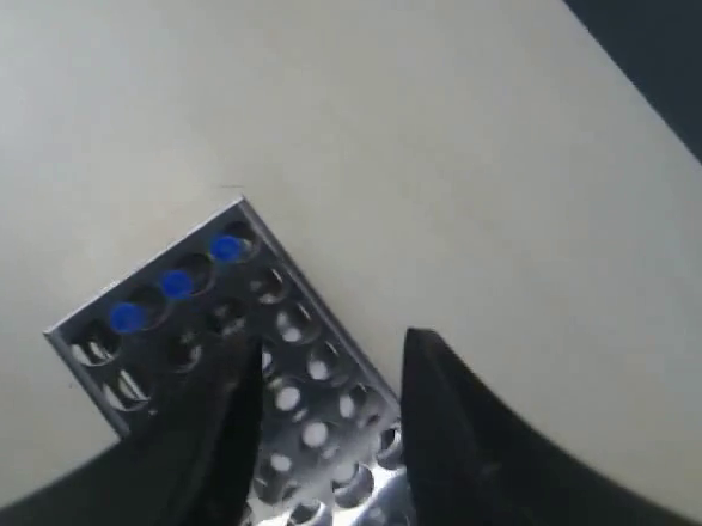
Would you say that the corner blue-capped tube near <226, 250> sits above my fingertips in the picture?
Yes.
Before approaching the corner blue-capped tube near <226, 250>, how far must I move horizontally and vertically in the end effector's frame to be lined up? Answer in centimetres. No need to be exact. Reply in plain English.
The sideways and vertical offset from the gripper's axis to the corner blue-capped tube near <226, 250> is 5 cm to the left and 3 cm down.
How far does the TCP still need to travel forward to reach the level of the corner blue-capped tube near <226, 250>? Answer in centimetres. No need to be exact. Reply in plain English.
Along where the gripper points, the separation between its tips and the corner blue-capped tube near <226, 250> is 13 cm.
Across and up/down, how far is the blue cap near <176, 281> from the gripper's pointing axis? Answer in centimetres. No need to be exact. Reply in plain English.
To line the gripper up with the blue cap near <176, 281> in its own frame, it should move 7 cm to the left and 4 cm down.
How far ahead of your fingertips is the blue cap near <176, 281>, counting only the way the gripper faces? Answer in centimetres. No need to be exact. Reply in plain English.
Only counting the approach direction, the blue cap near <176, 281> is forward of the fingertip plane by 12 cm.
